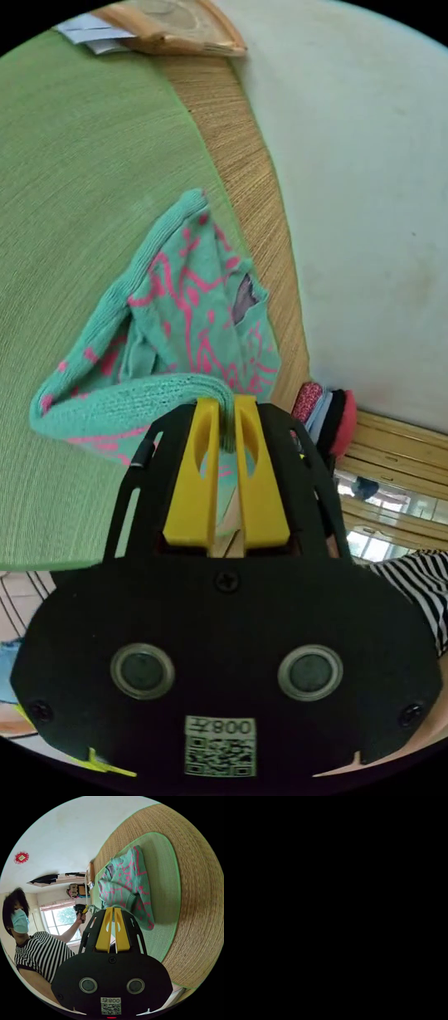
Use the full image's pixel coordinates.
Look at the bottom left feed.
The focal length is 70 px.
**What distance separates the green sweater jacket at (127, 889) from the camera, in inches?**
13

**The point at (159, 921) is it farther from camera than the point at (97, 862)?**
no

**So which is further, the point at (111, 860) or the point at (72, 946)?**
point at (72, 946)

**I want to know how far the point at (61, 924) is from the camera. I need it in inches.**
127

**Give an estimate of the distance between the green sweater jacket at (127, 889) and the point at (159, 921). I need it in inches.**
9

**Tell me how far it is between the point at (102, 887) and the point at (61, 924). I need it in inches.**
163

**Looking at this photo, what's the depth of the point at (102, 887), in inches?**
25

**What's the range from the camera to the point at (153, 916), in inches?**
10

